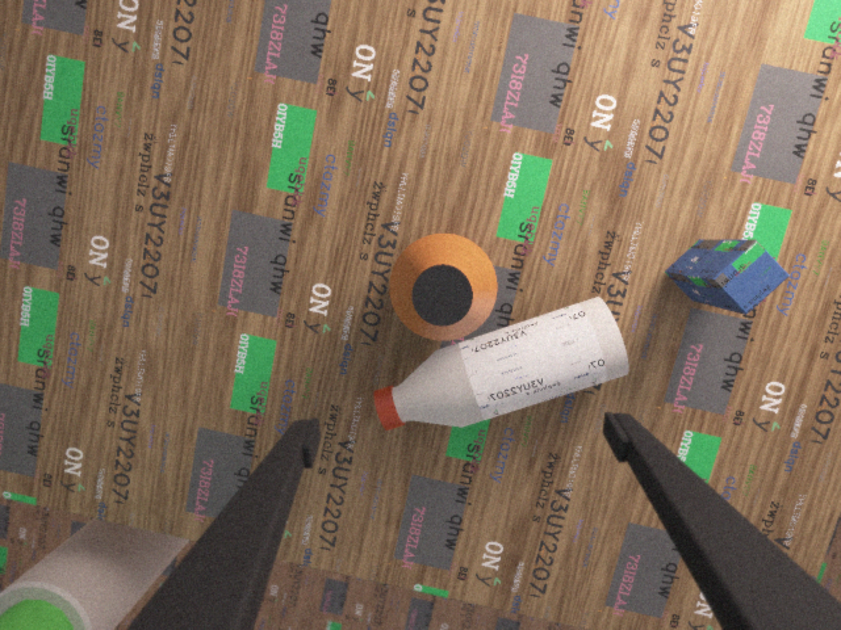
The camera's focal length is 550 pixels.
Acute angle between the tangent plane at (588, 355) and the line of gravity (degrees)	90
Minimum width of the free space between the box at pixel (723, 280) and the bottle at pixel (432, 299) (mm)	130
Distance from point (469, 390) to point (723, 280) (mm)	168
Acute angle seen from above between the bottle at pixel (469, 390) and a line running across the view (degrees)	19
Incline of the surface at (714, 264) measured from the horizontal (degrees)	90
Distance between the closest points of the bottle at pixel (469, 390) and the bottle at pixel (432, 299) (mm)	16
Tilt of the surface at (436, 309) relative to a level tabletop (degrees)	0
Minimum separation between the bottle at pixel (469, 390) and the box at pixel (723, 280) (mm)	56
